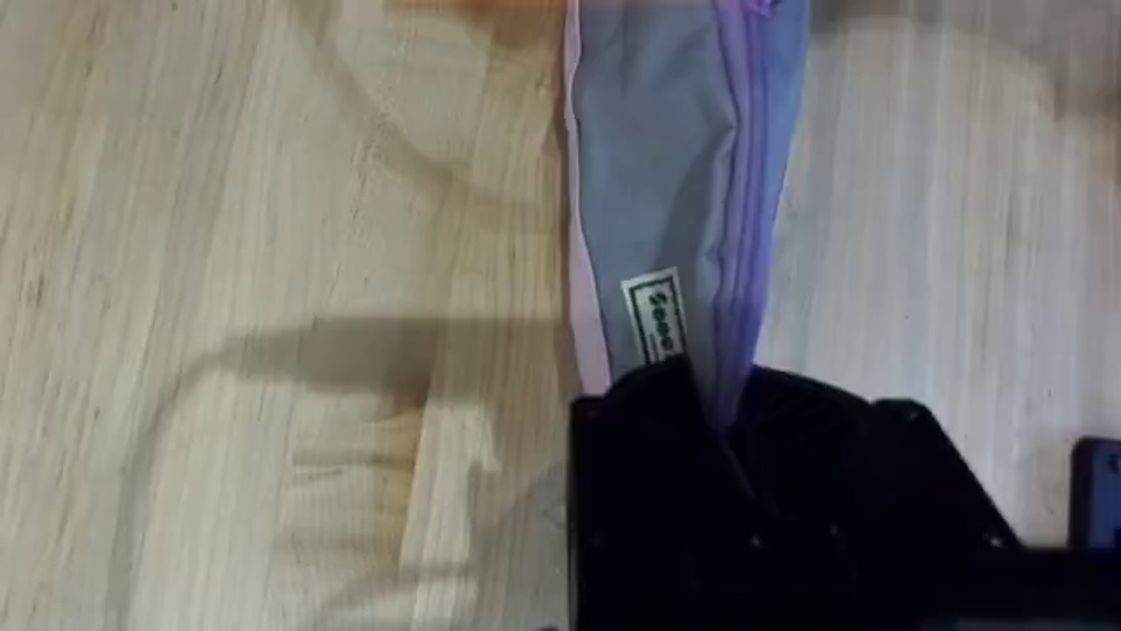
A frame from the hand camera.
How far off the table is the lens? 258 mm
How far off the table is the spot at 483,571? 0 mm
